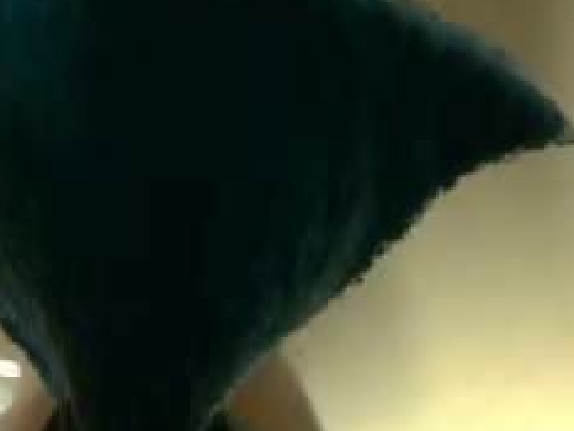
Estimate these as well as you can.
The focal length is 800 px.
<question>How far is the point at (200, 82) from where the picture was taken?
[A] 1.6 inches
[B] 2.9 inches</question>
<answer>B</answer>
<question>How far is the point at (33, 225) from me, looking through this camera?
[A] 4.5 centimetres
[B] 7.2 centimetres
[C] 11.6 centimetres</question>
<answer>B</answer>
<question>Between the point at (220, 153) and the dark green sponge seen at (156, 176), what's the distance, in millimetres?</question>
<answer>6 millimetres</answer>
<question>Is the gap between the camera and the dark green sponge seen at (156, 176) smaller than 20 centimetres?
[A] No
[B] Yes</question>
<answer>B</answer>
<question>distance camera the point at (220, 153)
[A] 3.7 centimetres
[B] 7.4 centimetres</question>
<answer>B</answer>
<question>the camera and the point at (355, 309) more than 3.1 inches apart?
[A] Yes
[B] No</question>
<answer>A</answer>
